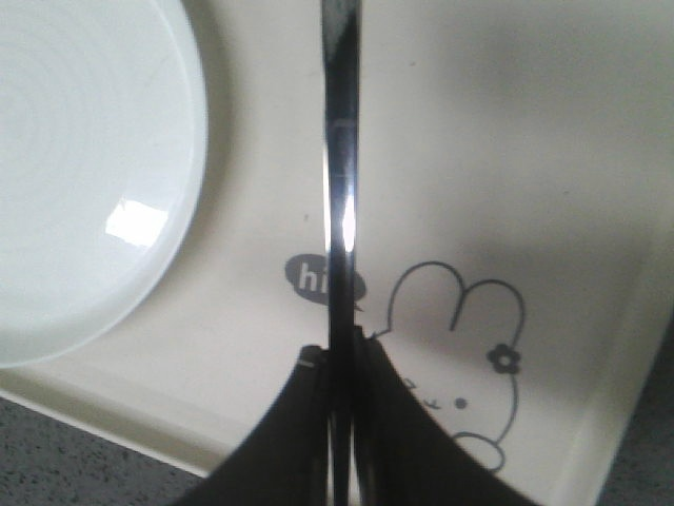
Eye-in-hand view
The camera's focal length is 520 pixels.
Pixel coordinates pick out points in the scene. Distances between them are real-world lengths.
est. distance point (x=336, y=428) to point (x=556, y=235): 11.6 centimetres
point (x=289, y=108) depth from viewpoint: 19.0 centimetres
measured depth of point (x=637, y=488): 19.0 centimetres
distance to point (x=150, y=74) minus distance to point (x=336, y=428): 8.4 centimetres
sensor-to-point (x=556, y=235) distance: 18.4 centimetres
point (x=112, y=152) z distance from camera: 19.8 centimetres
